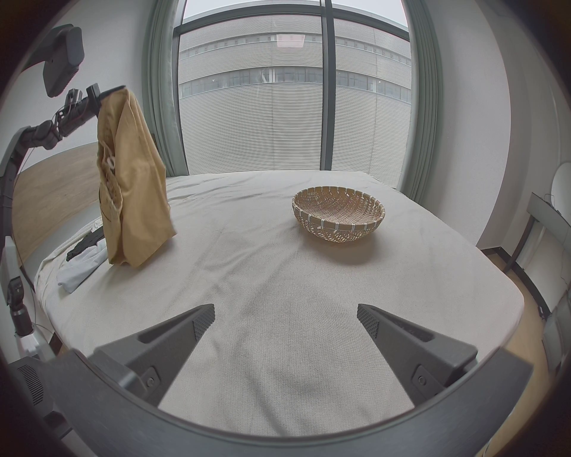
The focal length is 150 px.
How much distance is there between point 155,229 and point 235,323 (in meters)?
0.338

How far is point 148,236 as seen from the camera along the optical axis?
0.326 m

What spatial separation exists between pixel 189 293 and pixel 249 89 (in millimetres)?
1605

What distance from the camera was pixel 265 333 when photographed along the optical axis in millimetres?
204

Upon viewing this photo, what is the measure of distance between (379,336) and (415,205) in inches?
33.23

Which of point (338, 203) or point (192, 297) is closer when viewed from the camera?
point (192, 297)

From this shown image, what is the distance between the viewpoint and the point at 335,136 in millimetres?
1211

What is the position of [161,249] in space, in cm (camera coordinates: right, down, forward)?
(-37.0, 6.0, 38.1)

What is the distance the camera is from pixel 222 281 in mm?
293

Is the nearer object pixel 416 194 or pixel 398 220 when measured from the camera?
pixel 398 220

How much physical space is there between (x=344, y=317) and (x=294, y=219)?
1.130ft

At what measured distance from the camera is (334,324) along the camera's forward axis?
0.211 meters

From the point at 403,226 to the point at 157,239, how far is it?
0.779 m

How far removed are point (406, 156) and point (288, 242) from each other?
1.546 meters

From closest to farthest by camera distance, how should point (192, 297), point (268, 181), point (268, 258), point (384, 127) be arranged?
1. point (192, 297)
2. point (268, 258)
3. point (268, 181)
4. point (384, 127)

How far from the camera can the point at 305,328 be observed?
209mm

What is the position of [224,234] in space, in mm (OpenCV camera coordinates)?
(-180, 16, 440)

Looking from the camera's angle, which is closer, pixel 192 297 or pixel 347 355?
pixel 347 355

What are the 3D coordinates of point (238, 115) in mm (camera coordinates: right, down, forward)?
(-424, -1044, 1188)

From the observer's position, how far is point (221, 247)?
0.392 m

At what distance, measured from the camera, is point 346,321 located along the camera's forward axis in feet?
0.700

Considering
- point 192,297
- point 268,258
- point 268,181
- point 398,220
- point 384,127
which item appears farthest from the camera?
point 384,127

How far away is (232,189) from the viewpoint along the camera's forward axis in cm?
80.6
